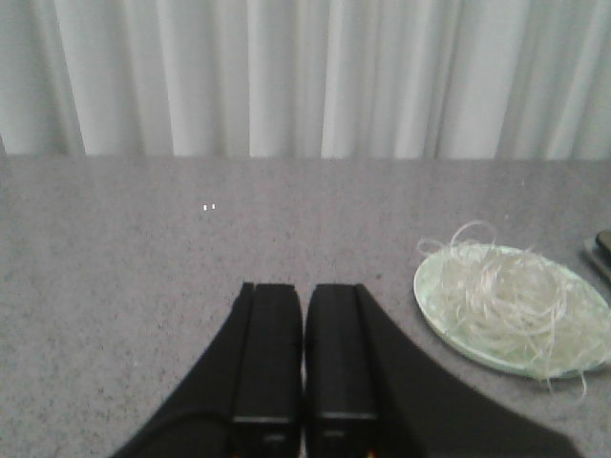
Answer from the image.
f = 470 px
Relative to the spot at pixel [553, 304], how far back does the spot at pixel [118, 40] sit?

~350mm

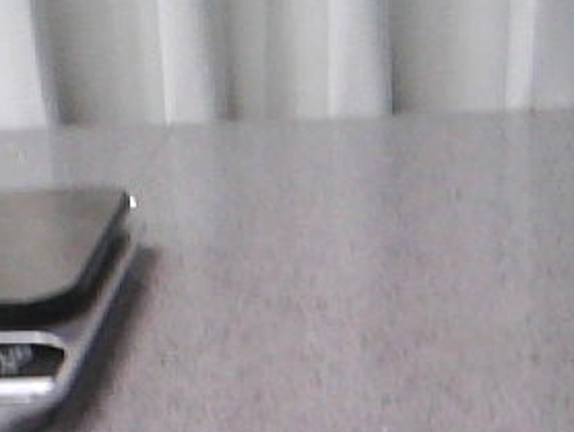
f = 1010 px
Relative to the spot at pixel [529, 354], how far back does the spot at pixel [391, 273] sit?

~86mm

